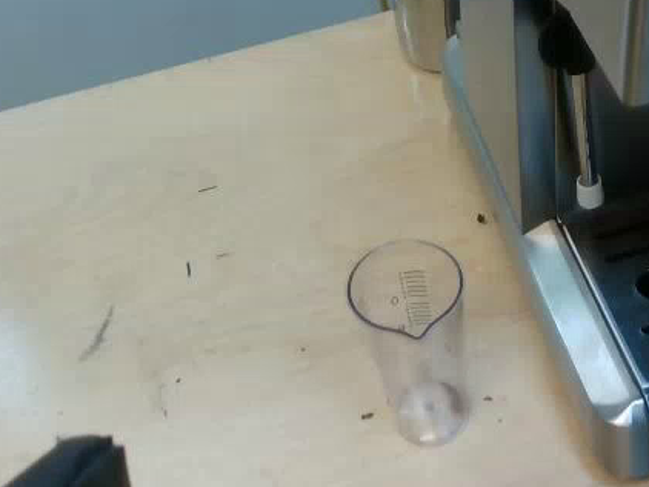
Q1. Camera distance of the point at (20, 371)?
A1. 0.553 meters

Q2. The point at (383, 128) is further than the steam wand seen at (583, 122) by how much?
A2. 0.212 meters

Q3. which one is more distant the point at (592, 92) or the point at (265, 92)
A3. The point at (265, 92)

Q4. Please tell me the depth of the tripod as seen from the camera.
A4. Not in this picture

